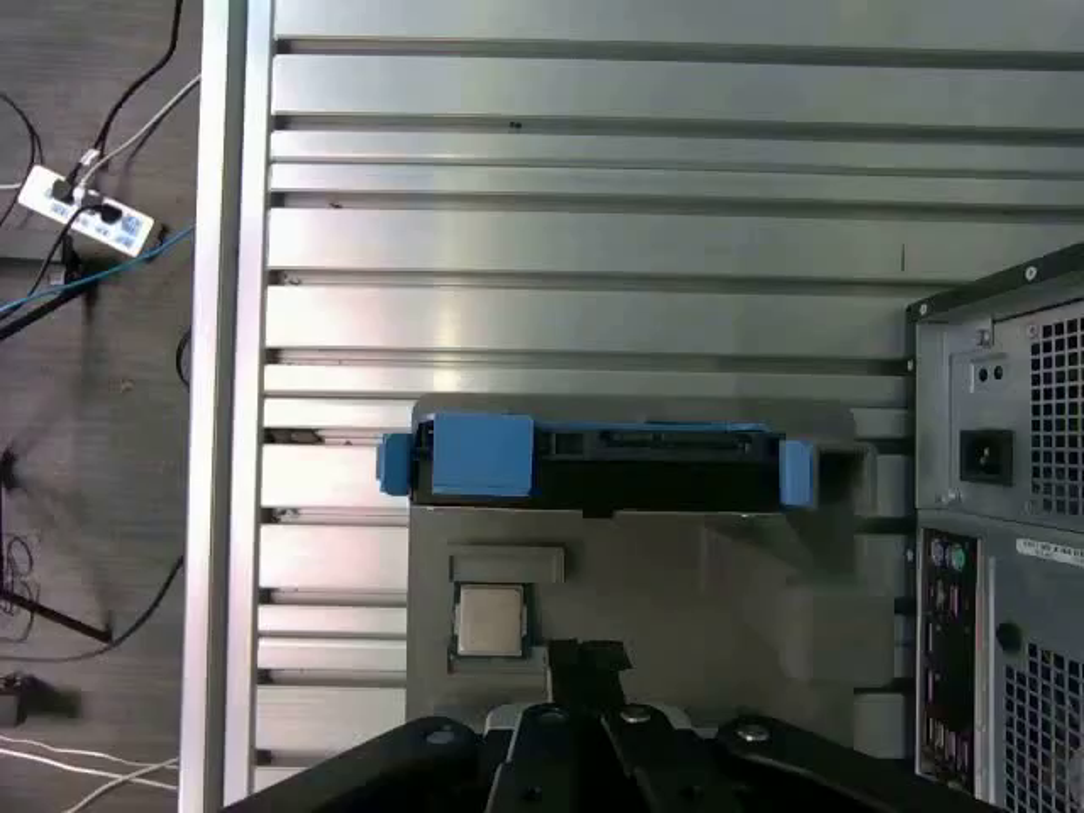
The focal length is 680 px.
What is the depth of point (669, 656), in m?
0.325
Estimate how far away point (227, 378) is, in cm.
34.2
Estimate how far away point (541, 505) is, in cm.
18.0
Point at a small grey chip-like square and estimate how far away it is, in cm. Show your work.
Position in the image: (492, 608)
Edges: (490, 585), (490, 656)
Apparent span = 656 - 585 = 71 px
Physical span ≈ 3.2 cm
Distance from the camera = focal length * physical span / apparent span = 680 * 3.2 / 71 = 30.6 cm
